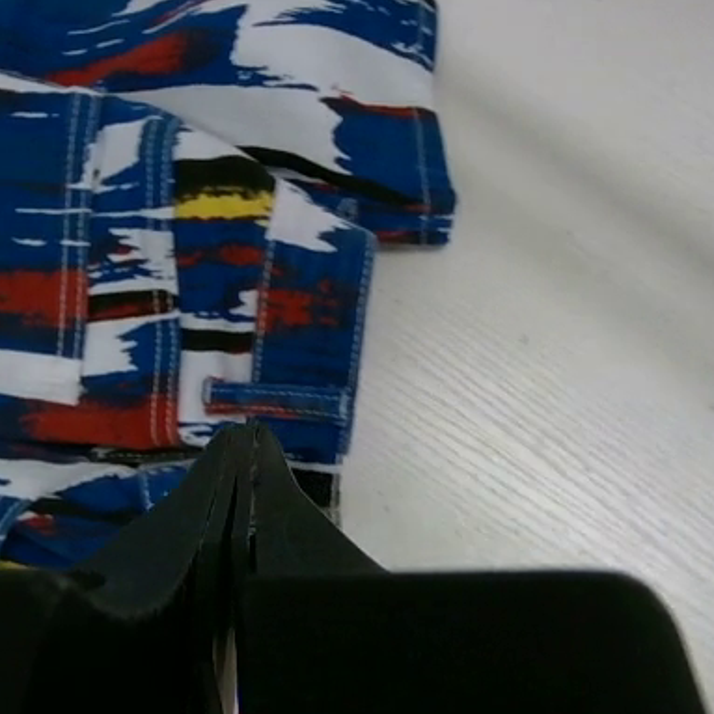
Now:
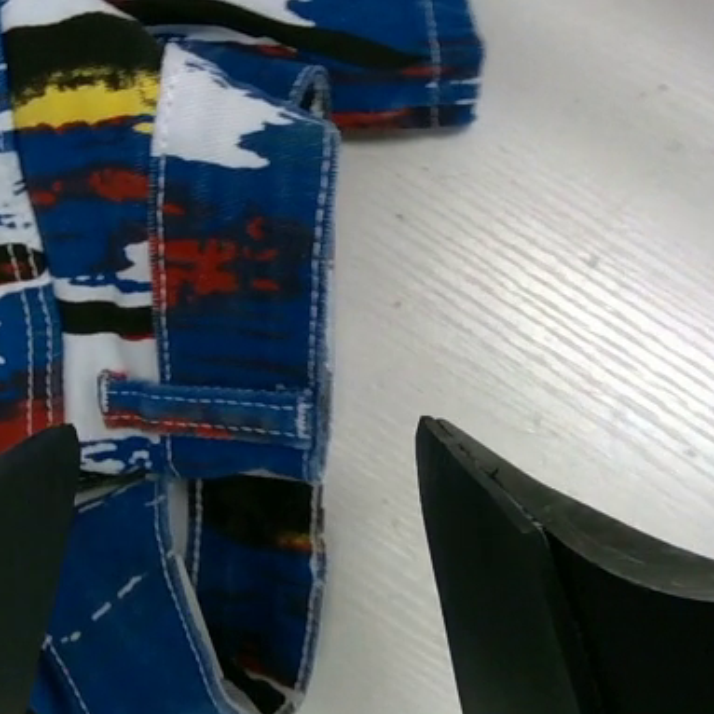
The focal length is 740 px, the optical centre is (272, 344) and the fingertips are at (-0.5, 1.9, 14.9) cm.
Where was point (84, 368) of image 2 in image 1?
[194, 374]
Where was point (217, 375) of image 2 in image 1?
[291, 377]
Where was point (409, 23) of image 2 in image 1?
[410, 178]
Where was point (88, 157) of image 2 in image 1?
[222, 238]
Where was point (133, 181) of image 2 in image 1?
[252, 253]
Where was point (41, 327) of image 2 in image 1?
[168, 345]
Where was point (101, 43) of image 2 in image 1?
[238, 173]
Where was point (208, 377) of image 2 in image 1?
[285, 378]
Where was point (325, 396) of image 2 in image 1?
[357, 394]
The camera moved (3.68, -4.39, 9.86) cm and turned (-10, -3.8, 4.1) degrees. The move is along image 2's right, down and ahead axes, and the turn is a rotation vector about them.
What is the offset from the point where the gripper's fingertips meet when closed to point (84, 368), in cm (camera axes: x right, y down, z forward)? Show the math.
Match in image 1: (194, 374)
Lens distortion: small
Without the rotation = (194, 374) rotated by (10, 3.8, -4.1) degrees = (241, 248)
Disparity in x = 241 - 84 = 157 px
Pixels from centre = 241 - 272 = -31 px
Depth = (focal length · move right - pixels from centre · move ahead) / disparity = (740 · 3.68 - (-31) · 9.86) / 157 = (2723.2 - (-305.66)) / 157 = 3028.86 / 157 = 19.3 cm
Right of the camera = (x - centre x) · depth / focal length = (84 - 272) · 19.3 / 740 = -4.9 cm
Down from the camera = (y - centre y) · depth / focal length = (368 - 344) · 19.3 / 740 = 0.6 cm
From the fingertips = (right, down, depth) - fingertips = (-4.9, 0.6, 19.3) - (-0.5, 1.9, 14.9) = (-4.4, -1.3, 4.4) cm
If I closed now, would that point be between the fingertips? no
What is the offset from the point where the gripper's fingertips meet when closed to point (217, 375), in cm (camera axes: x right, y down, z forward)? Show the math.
Match in image 1: (291, 377)
Lens distortion: small
Without the rotation = (291, 377) rotated by (10, 3.8, -4.1) degrees = (338, 244)
Disparity in y = 244 - 375 = -131 px
Pixels from centre = 244 - 344 = -100 px
Depth = (focal length · move down - pixels from centre · move ahead) / disparity = (740 · (-4.39) - (-100) · 9.86) / (-131) = (-3248.6 - (-986)) / (-131) = -2262.6 / (-131) = 17.3 cm
Right of the camera = (x - centre x) · depth / focal length = (217 - 272) · 17.3 / 740 = -1.3 cm
Down from the camera = (y - centre y) · depth / focal length = (375 - 344) · 17.3 / 740 = 0.7 cm
From the fingertips = (right, down, depth) - fingertips = (-1.3, 0.7, 17.3) - (-0.5, 1.9, 14.9) = (-0.8, -1.2, 2.4) cm
If I closed now, would that point be between the fingertips? no
